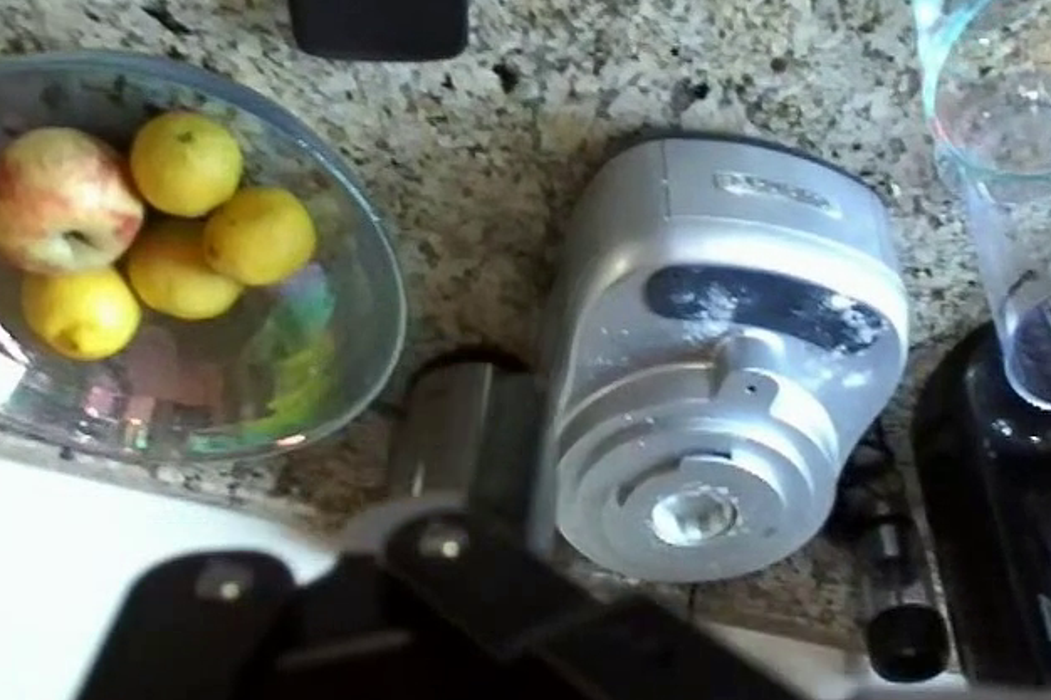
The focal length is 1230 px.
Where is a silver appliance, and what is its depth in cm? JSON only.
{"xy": [726, 308], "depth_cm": 66.9}
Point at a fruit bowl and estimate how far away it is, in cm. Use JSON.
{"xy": [121, 425], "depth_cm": 72.8}
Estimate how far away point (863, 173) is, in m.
0.775
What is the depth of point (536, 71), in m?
0.714
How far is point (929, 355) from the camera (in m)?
0.890
